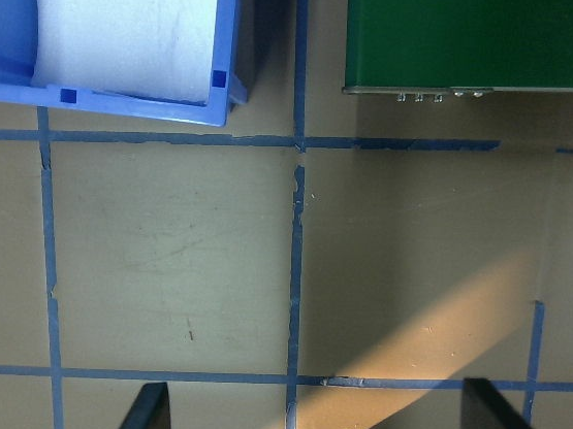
> distance from pixel (495,52) to pixel (247,250)? (in cm)
26.9 centimetres.
> Find the distance between pixel (358,211) and pixel (559,100). (in cm)
20.8 centimetres.
> Determine whether pixel (496,241) or pixel (495,52) is closer to the camera.
Pixel (495,52).
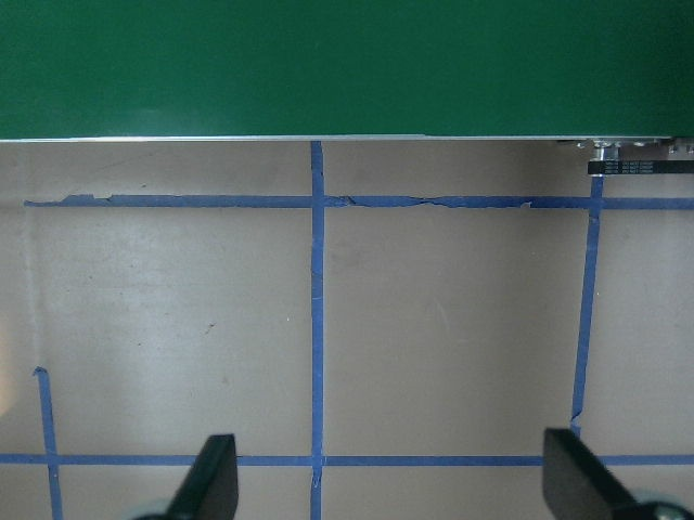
> distance from pixel (336,193) to pixel (254,285)? (in cm)
10.8 centimetres.
> Find the distance between pixel (91,452) and pixel (101,495). (in cm)
4.5 centimetres.
> Determine whether pixel (254,285) or pixel (143,60) is closer to the camera.
Pixel (143,60).
